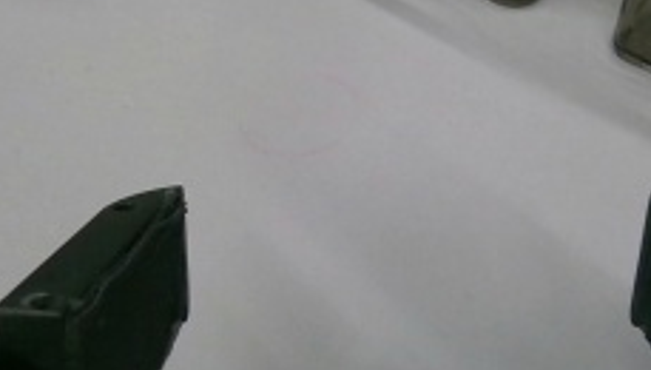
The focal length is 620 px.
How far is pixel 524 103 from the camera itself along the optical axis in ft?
0.632

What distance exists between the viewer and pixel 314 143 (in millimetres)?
191

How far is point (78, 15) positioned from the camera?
25.4cm

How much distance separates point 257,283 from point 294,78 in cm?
8.2

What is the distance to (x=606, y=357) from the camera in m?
0.136

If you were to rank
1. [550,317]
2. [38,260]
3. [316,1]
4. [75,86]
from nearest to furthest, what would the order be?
[550,317], [38,260], [75,86], [316,1]

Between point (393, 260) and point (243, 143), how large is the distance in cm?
6.4

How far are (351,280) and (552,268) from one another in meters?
0.051

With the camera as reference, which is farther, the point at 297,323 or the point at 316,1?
the point at 316,1

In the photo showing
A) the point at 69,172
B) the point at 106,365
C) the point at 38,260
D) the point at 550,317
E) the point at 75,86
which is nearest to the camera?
the point at 106,365

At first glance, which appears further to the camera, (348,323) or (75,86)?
(75,86)

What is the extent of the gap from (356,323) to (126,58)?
140 millimetres

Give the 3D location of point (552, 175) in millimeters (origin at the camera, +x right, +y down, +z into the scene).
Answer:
(64, -3, 172)

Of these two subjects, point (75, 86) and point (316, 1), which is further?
point (316, 1)

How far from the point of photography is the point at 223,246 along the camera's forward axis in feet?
0.553

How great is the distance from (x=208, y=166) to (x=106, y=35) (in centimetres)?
9.0

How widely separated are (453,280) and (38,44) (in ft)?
0.612

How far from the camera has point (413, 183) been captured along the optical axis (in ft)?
0.577

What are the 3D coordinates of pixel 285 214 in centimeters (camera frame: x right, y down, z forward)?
(-1.1, 0.8, 17.4)

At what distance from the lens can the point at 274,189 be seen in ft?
0.593

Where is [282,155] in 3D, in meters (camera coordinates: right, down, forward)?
(-0.013, -0.009, 0.189)

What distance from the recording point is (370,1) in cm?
23.9

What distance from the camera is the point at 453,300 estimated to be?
150 millimetres
